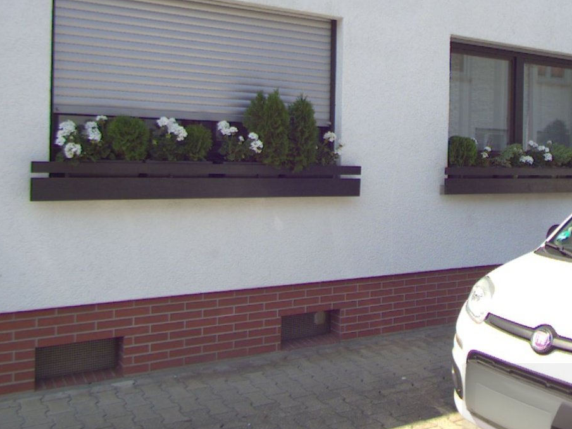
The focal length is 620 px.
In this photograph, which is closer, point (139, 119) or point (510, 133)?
point (139, 119)

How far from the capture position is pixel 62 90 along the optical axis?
13.5 ft

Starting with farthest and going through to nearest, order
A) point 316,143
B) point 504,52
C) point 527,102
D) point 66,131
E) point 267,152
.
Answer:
point 527,102, point 504,52, point 316,143, point 267,152, point 66,131

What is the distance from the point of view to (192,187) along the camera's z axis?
4.37 m

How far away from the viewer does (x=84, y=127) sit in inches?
157

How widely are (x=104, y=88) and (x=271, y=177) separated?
4.31 feet

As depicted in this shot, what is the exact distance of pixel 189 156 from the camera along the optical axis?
14.4ft

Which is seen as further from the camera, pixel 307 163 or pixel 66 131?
pixel 307 163

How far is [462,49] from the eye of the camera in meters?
5.75

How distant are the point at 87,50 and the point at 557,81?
5.37 m

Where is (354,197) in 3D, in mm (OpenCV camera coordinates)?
(556, -140, 5090)

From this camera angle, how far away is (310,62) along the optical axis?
4.94 meters

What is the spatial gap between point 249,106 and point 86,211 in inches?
53.2

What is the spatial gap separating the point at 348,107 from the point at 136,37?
174 cm

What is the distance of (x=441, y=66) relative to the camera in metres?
5.50

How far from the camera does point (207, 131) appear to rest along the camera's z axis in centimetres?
482

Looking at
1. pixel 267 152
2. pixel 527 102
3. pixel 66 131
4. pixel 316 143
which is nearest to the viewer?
pixel 66 131

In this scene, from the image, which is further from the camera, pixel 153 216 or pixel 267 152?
pixel 267 152

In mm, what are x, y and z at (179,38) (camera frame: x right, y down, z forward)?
(-776, -1232, 4488)

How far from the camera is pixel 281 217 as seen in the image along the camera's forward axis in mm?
4814

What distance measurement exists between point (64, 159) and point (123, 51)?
2.79 feet

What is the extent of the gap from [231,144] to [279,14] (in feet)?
3.70

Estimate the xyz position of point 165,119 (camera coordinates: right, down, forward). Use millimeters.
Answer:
(-875, -664, 4531)
